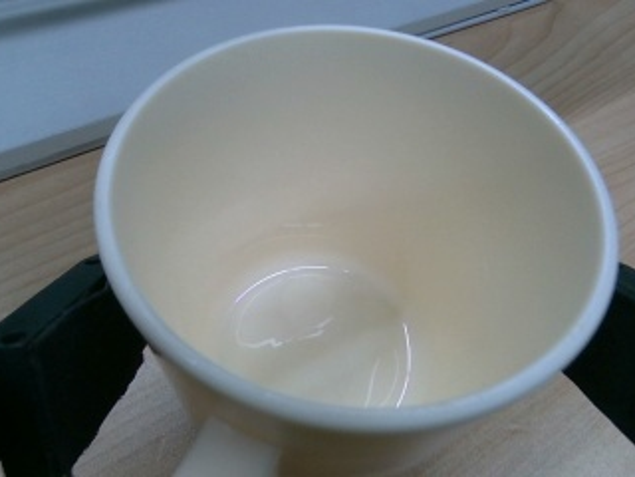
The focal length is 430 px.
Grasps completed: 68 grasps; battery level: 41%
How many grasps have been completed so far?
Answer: 68 grasps have been completed.
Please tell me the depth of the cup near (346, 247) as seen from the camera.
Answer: The estimated depth of the cup near (346, 247) from the camera is 13.5 centimetres.
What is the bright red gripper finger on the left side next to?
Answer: The gripper finger on the left is black or very dark, not bright red, and it is next to the cup.
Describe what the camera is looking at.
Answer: A cream-colored cup with a handle is seen from above, with its shiny interior in view. Dark gripper fingers are on either side of it, over a light wood-grain surface. A pale gray object runs along the top left.
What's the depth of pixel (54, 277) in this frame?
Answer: The depth of pixel (54, 277) is 15.2 centimetres.
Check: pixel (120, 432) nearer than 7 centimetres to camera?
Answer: Nope.
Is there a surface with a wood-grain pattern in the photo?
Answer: Yes, there is.
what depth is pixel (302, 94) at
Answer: From the viewpoint of this photo, pixel (302, 94) is 9.7 centimetres away.
